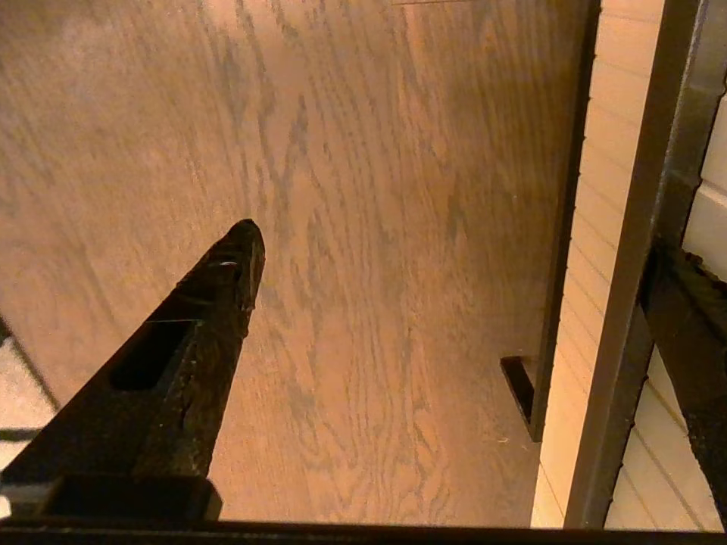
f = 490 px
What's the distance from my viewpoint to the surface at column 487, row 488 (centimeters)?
~61.3 cm.
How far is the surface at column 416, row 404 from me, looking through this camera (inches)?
~20.5 in.
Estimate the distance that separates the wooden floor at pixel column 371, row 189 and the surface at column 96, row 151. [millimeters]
~200 mm.
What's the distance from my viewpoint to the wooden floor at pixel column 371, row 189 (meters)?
~0.391 m.
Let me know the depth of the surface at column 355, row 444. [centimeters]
~54.9 cm.
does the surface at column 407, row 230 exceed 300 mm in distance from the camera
Yes.
